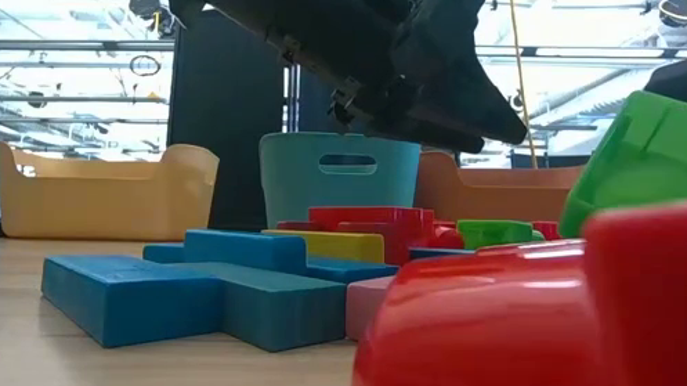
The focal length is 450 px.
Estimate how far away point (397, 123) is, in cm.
30.2
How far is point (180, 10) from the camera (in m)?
0.256
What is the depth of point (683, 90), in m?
0.280
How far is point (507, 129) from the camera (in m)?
0.258
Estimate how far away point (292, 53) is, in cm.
26.8
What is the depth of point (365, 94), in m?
0.291
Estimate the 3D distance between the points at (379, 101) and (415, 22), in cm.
12.4
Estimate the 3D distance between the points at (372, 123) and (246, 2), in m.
0.117
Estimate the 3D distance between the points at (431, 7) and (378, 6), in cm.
7.7
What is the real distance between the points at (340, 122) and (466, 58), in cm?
10.7
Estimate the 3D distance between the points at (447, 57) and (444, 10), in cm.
1.9
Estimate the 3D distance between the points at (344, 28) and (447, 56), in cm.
8.0
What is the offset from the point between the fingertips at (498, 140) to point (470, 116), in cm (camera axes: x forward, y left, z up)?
-3.8, 3.1, 1.0
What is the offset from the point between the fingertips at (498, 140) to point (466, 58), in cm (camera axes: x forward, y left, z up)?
-4.1, 3.4, 4.2
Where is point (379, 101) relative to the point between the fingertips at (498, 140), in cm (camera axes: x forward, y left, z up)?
2.3, 7.1, 2.8
